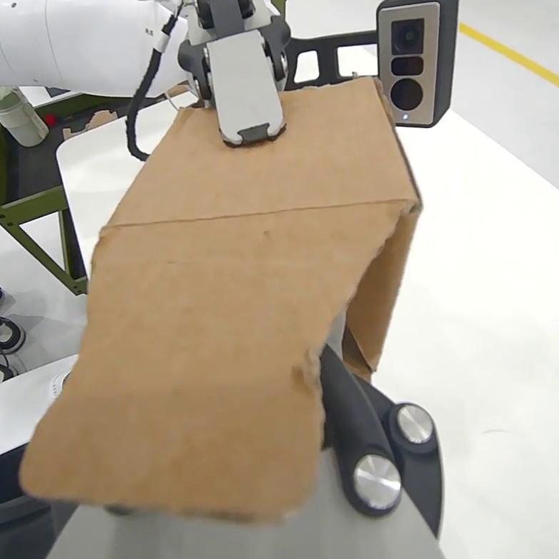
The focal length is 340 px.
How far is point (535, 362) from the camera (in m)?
0.326
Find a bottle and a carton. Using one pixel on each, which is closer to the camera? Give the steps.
Bottle: at (19, 115), depth ≈ 73.2 cm
Carton: at (245, 254), depth ≈ 7.2 cm
Comparison: 7.2 < 73.2
Closer: carton
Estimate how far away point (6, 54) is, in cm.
24.5
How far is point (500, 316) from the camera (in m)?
0.355
